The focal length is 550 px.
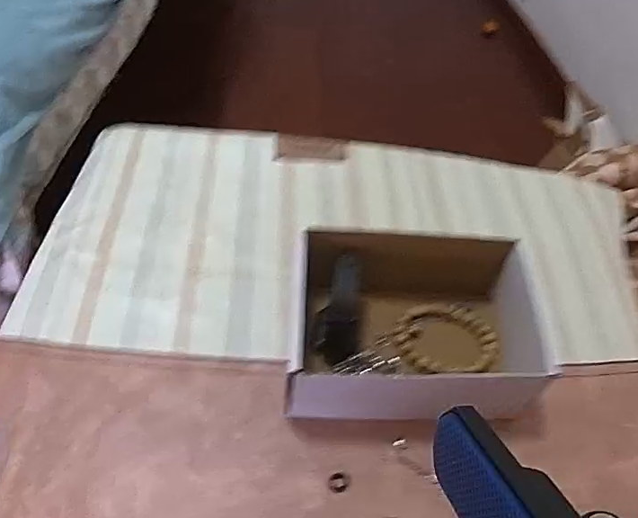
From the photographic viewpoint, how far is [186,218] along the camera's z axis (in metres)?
0.49

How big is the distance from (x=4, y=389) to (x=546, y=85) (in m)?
1.67

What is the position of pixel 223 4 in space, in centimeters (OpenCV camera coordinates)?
(-30.0, -87.2, 172.9)

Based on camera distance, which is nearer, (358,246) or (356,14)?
(358,246)

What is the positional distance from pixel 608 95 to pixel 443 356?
115.3cm

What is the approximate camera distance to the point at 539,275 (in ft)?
1.59

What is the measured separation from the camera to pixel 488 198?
1.789 ft

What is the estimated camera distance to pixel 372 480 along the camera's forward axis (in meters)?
0.36

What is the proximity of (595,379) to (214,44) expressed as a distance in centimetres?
145.2

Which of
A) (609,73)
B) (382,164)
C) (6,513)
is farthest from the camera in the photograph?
(609,73)

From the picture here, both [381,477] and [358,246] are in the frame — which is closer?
[381,477]

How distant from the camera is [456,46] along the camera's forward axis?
1.66 m

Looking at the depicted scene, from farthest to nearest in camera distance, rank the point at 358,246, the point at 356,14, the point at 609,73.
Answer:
the point at 356,14
the point at 609,73
the point at 358,246

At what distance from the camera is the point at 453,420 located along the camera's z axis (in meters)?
0.11

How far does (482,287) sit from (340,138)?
2.950ft

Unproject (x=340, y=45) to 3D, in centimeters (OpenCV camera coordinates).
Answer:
(8.2, -64.3, 158.9)

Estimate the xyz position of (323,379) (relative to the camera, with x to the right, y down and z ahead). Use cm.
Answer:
(0.4, 7.4, 33.4)

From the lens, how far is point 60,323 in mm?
406

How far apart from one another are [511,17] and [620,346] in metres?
1.70

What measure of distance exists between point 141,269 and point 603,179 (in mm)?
772

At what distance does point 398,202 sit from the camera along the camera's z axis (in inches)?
20.82

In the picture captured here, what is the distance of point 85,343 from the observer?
399 mm

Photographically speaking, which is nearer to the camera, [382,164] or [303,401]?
[303,401]
